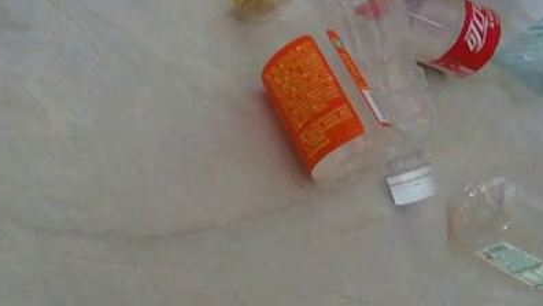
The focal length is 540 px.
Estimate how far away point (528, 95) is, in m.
0.567
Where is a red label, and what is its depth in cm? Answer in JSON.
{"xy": [475, 48], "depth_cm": 44.9}
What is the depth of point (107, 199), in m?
0.287
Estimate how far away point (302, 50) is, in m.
0.332
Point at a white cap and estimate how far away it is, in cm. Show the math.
Pixel: (410, 187)
Endpoints: (391, 193), (433, 179)
Span in the image = sqrt((433 - 391)**2 + (193 - 179)**2) = 44 px
True span ~ 3.0 cm
Distance = focal length * true span / span in the image = 540 * 3.0 / 44 = 36.8 cm
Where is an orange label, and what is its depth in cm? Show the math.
Pixel: (318, 117)
Endpoints: (279, 118), (339, 84)
Span in the image = sqrt((339 - 279)**2 + (118 - 84)**2) = 69 px
True span ~ 4.4 cm
Distance = focal length * true span / span in the image = 540 * 4.4 / 69 = 34.4 cm
